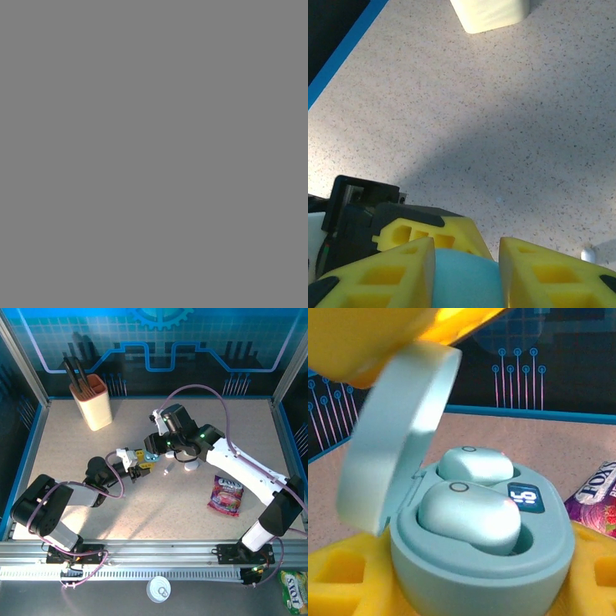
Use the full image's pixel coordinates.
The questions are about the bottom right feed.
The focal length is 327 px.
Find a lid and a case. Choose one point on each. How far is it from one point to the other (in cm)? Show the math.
Lid: at (398, 439), depth ≈ 5.2 cm
Case: at (486, 569), depth ≈ 5.3 cm
Offset in the image plane ≈ 2.5 cm
Depth offset = 5.3 − 5.2 = 0.1 cm
Straight-line distance = √(offset in the image plane² + depth offset²) = √(2.5² + 0.1²) = 2.5 cm
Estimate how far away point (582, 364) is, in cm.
68.7
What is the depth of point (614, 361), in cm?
65.9
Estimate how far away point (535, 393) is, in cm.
75.2
